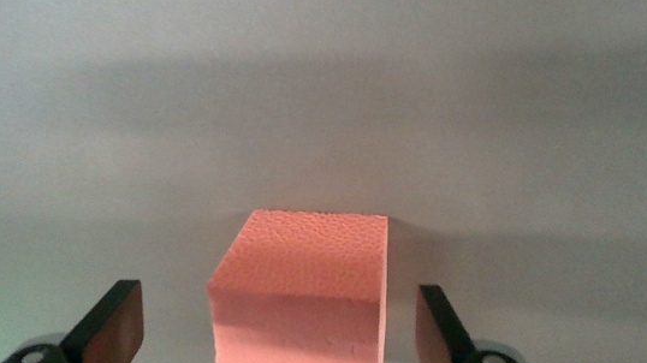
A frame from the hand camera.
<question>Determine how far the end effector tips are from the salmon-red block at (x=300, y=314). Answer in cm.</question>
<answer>1.4 centimetres</answer>
